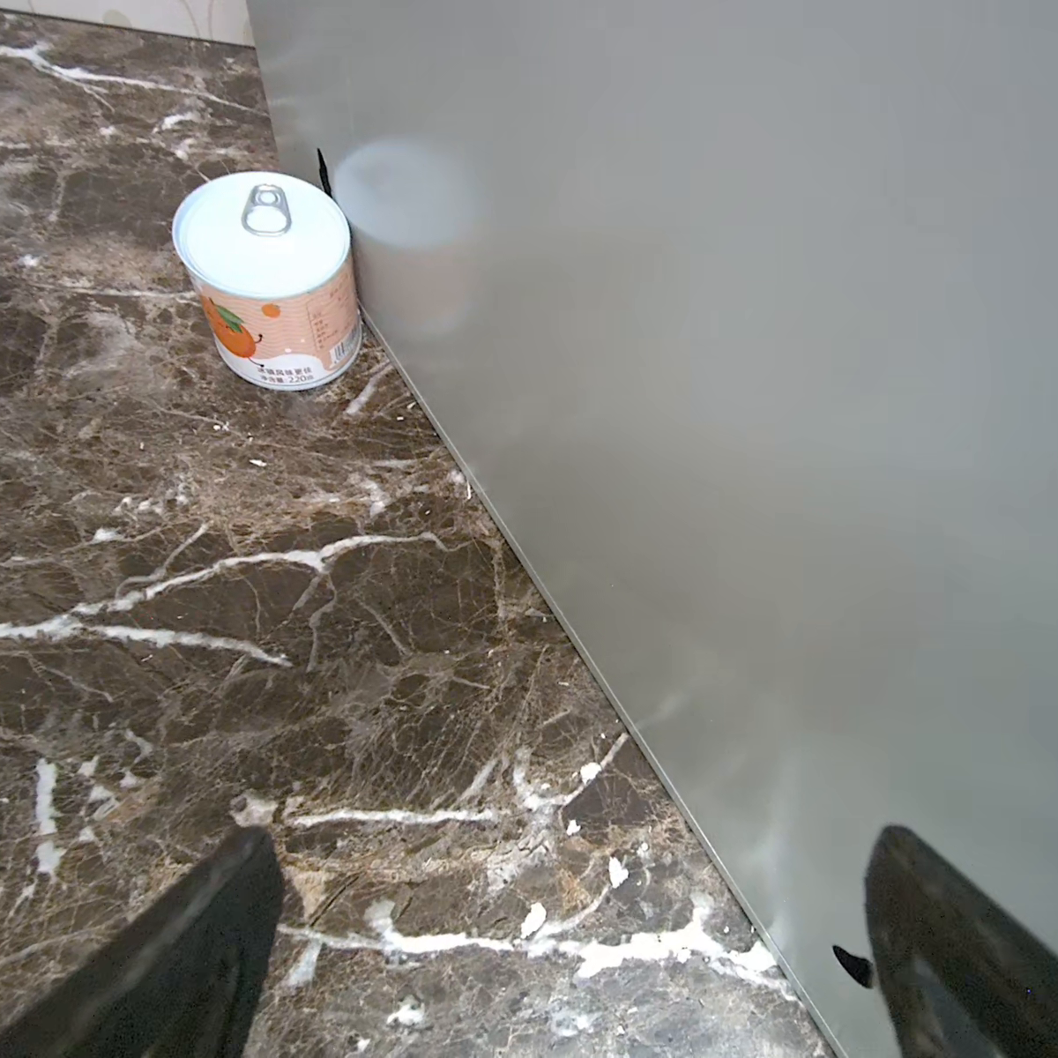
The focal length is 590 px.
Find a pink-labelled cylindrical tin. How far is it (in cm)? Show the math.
Position in the image: (257, 226)
Edge pixels: (203, 309), (350, 247)
Span in the image = √((350 − 203)² + (309 − 247)²) = 160 px
Real span ≈ 7.2 cm
Distance = focal length × real span ÷ span in the image = 590 × 7.2 ÷ 160 = 26.6 cm
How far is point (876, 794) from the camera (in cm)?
15.5
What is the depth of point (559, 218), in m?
0.160
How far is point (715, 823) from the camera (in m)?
0.245
